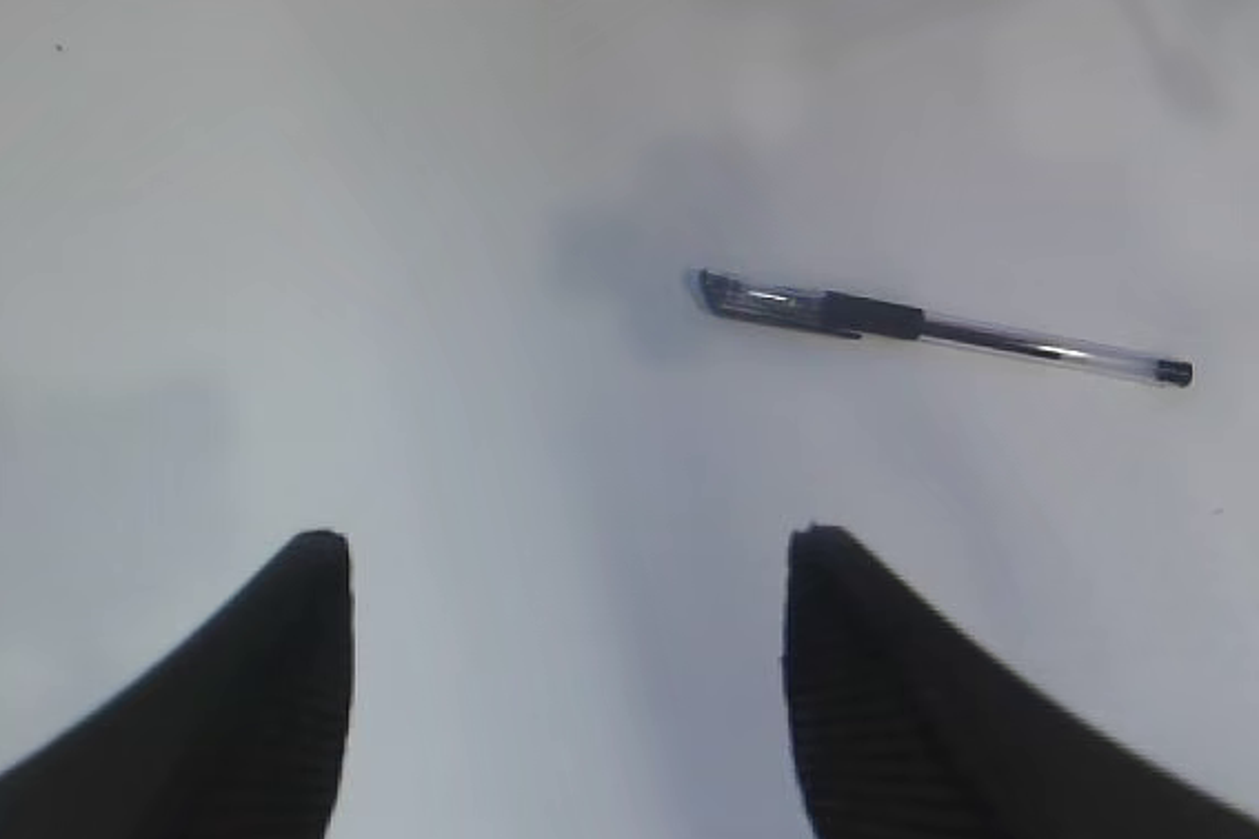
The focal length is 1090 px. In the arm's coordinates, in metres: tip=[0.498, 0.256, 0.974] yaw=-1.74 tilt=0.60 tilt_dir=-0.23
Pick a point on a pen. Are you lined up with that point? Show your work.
Pen: at (767, 305)
Where the gripper would land if lowered vertically: (526, 585)
Error right in the picture: about 0.071 m
Error up in the picture: about 0.083 m
Picture right, in the arm's axes = (cos(yaw), sin(yaw)) = (cos(-1.74), sin(-1.74)) = (-0.168, -0.986)
Picture up, in the arm's axes = (-sin(yaw), cos(yaw)) = (0.986, -0.168)
Move = error right * picture right + error up * picture up = 0.071 * (-0.168, -0.986) + 0.083 * (0.986, -0.168) = (0.070, -0.084) m
Target = tip + move = (0.498, 0.256) + (0.070, -0.084) = (0.568, 0.172) m
Length of the move = sqrt(0.070^2 + (-0.084)^2) = 0.109 m
Lined up (within 0.02 m)? 0.109 >= 0.02, so no
